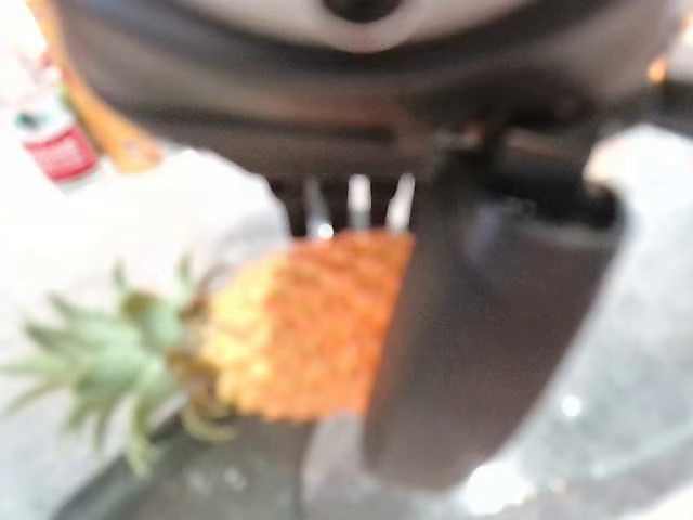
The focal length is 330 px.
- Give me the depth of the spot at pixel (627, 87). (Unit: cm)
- ~5.7 cm
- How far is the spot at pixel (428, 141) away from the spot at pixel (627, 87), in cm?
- ~3.5 cm
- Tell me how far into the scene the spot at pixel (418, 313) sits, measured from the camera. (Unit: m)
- ~0.079 m
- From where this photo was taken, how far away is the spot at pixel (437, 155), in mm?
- ~68 mm
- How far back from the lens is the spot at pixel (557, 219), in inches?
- ~2.4 in
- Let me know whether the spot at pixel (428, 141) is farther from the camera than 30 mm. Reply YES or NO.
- YES
